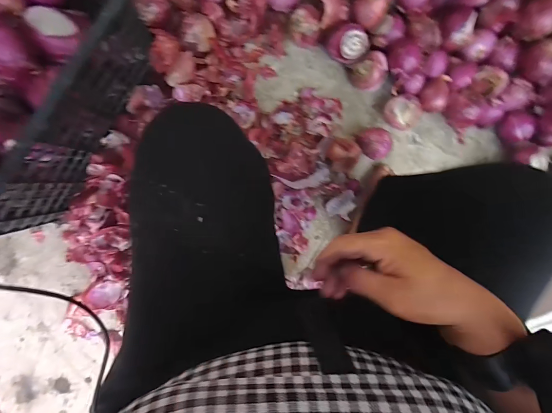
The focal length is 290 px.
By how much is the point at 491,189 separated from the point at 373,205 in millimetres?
281

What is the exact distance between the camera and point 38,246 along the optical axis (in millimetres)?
698

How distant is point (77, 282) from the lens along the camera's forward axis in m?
0.720

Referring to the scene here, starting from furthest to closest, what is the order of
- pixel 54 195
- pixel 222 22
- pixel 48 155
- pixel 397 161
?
pixel 397 161 > pixel 222 22 > pixel 54 195 > pixel 48 155

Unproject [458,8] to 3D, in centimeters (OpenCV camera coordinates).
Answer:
(41.4, -45.0, 66.0)

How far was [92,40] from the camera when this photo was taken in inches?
16.86

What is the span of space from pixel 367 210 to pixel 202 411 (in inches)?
22.61

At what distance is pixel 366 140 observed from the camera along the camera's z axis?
72.0cm

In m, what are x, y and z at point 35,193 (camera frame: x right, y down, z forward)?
(-0.446, -0.024, 0.542)

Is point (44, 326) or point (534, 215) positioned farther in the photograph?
point (44, 326)

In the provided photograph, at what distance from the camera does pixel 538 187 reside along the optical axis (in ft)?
1.089

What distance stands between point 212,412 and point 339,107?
0.713 meters

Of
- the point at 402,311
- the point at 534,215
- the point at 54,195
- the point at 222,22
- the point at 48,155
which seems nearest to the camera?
the point at 402,311

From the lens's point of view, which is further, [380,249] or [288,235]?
[288,235]

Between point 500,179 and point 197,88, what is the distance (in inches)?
24.18

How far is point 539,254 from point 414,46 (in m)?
0.534

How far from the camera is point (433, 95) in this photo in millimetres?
733

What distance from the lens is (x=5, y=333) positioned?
70.0 centimetres

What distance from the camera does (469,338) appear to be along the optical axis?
0.232 meters

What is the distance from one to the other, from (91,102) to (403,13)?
70.3 centimetres

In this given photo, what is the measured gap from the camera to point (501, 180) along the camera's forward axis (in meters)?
0.378

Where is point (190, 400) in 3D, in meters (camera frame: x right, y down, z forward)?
(-0.059, 0.134, 0.201)

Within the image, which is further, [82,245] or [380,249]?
[82,245]
